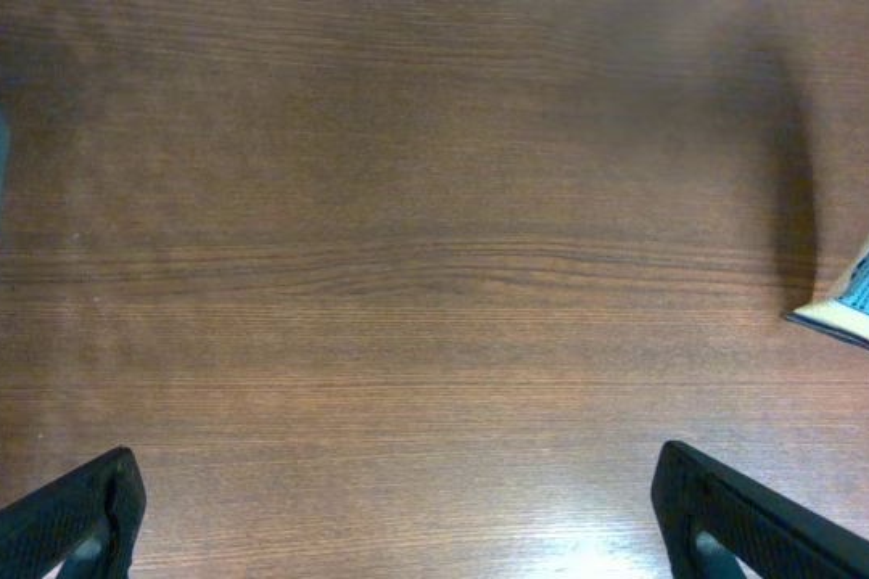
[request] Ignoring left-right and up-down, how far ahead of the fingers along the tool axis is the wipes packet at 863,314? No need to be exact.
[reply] 0.24 m
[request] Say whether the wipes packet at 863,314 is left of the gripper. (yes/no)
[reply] No
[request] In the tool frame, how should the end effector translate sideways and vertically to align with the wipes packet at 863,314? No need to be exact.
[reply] 0.32 m right and 0.10 m down
